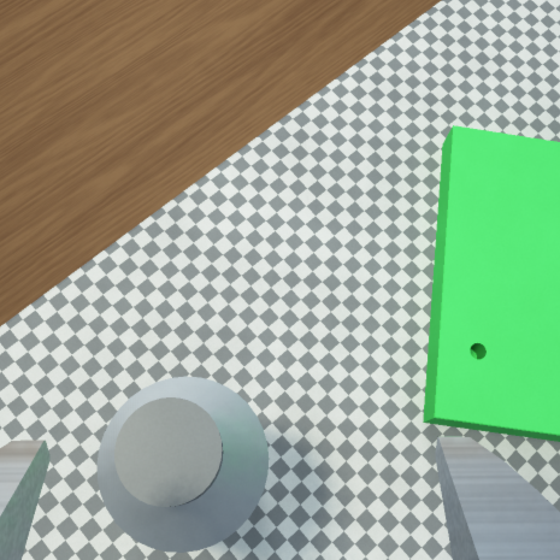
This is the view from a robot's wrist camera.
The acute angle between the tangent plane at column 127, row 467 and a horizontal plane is 0 degrees.
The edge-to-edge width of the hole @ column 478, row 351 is 0.9 cm.
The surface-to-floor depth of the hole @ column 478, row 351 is 1.6 cm.
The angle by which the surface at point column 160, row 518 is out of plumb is 26 degrees.
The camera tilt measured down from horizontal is 72 degrees.
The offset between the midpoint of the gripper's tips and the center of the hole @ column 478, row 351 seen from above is 14.2 cm.
